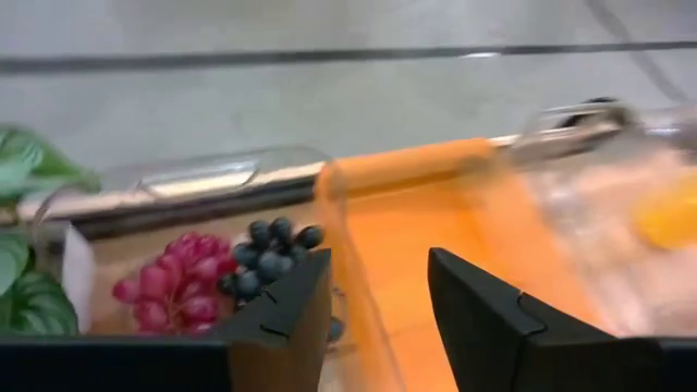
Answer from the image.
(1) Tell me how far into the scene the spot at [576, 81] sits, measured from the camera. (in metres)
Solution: 2.095 m
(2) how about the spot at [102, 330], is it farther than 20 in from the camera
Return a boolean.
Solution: False
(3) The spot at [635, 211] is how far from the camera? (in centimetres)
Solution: 42.8 cm
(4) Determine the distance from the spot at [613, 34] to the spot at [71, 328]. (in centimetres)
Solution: 329.1 cm
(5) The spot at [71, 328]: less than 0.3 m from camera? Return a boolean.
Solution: True
